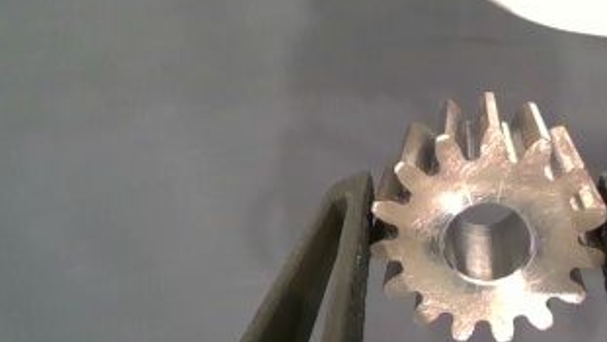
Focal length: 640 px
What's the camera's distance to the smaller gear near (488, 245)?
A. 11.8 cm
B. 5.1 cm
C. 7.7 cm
A
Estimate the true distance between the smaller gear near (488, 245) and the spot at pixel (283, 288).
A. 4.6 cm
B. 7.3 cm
A
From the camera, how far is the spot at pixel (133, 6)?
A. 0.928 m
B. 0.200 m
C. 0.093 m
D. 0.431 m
B
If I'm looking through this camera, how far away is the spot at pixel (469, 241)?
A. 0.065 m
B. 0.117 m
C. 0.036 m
B
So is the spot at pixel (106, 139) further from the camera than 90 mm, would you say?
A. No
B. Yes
B
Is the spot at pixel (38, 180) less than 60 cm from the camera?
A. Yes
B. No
A
